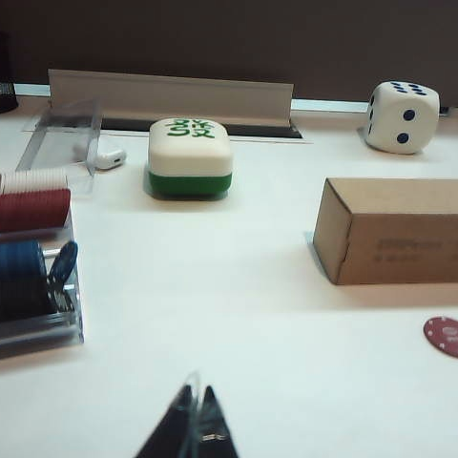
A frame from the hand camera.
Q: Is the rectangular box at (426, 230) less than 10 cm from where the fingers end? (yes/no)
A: No.
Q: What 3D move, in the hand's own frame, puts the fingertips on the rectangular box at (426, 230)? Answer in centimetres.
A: 15 right, 8 down, 23 forward
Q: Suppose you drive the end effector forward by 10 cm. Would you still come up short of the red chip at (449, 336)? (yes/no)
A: Yes.
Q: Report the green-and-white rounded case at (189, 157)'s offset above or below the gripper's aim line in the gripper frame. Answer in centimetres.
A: 6 down
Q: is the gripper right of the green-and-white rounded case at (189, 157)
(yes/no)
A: Yes.
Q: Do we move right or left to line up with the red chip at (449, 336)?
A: right
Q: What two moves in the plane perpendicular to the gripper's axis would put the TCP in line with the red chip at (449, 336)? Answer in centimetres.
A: 16 right, 14 down
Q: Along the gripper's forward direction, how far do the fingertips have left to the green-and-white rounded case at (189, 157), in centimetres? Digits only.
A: 34
